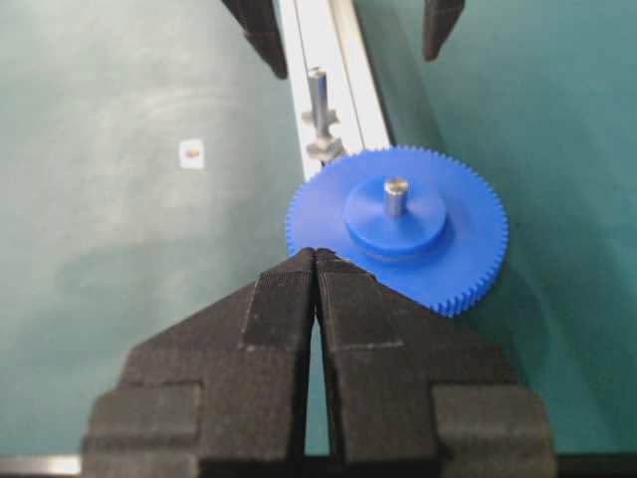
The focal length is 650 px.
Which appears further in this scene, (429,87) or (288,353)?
(429,87)

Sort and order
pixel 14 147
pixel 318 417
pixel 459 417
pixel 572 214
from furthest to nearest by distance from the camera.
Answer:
pixel 14 147
pixel 572 214
pixel 318 417
pixel 459 417

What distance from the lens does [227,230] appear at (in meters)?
0.424

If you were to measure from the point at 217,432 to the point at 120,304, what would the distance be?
0.335 m

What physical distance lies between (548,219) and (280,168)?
0.182m

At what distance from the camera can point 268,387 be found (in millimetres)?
86

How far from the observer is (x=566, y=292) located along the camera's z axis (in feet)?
1.225

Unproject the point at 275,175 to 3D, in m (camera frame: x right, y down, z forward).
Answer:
(-0.027, -0.051, 0.452)

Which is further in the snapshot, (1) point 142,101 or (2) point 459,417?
(1) point 142,101

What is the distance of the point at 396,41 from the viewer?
537 millimetres

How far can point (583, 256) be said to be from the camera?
0.389 metres

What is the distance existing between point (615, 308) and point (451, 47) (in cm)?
26.2

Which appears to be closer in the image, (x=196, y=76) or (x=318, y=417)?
(x=318, y=417)

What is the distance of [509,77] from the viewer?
1.631ft

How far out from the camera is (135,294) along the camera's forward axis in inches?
15.69

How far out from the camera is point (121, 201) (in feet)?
1.473

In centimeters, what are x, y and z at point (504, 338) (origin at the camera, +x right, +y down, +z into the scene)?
(10.5, 5.0, 35.9)

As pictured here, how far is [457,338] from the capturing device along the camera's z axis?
0.322ft

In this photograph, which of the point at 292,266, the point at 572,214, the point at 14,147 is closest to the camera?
the point at 292,266

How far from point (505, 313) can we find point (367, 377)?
0.299 m

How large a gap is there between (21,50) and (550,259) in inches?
18.98

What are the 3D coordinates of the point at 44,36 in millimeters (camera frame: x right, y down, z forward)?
(-246, -193, 588)

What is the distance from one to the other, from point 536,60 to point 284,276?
1.459 ft
